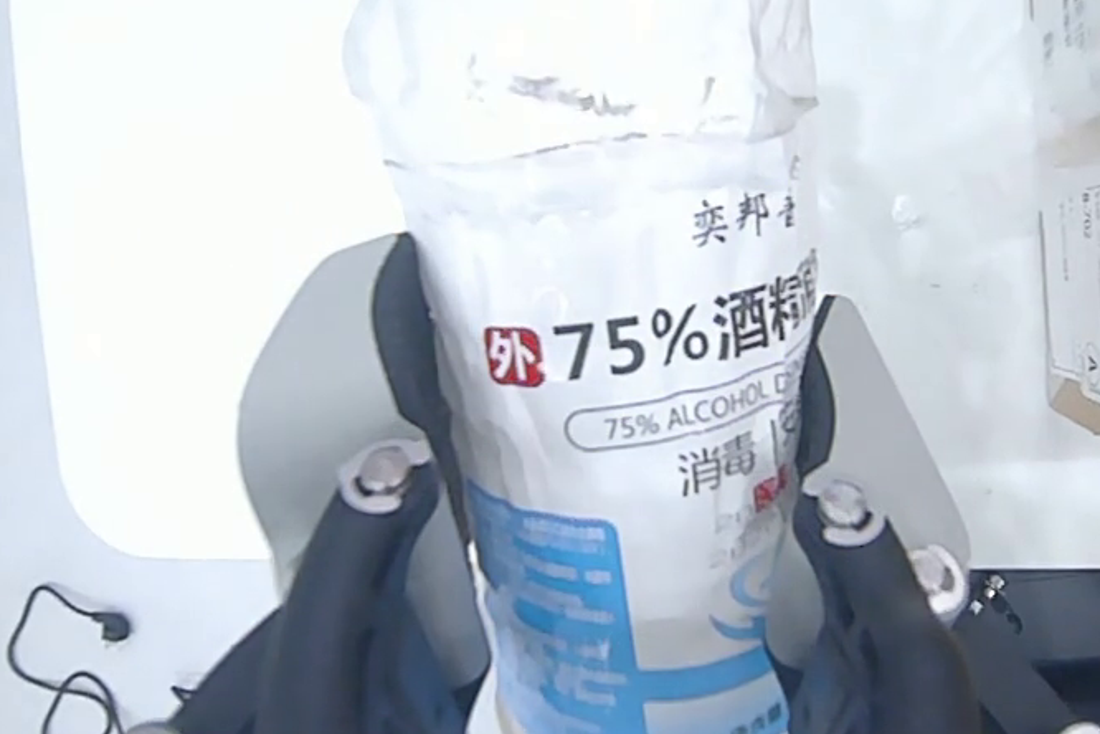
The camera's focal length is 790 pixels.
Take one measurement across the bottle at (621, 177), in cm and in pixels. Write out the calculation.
Physical span ≈ 5.2 cm
Edge pixels: (410, 228), (800, 135)
Span in the image = √((800 − 410)² + (228 − 135)²) = 401 px
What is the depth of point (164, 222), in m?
0.384
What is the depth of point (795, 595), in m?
0.094
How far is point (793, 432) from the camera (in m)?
0.115
